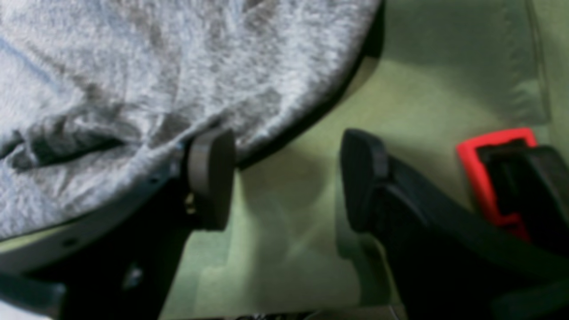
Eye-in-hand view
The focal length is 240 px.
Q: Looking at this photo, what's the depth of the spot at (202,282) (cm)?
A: about 11.8 centimeters
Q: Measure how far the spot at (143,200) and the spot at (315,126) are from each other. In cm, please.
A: about 8.3 centimeters
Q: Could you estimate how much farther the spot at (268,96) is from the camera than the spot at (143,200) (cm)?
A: about 5.6 centimeters
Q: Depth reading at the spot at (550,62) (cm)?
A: about 10.4 centimeters
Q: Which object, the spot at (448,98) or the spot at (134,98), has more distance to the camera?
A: the spot at (134,98)
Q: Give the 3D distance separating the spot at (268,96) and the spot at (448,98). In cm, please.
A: about 8.4 centimeters
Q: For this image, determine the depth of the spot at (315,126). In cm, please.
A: about 12.3 centimeters
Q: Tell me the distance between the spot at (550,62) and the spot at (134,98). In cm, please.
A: about 20.0 centimeters
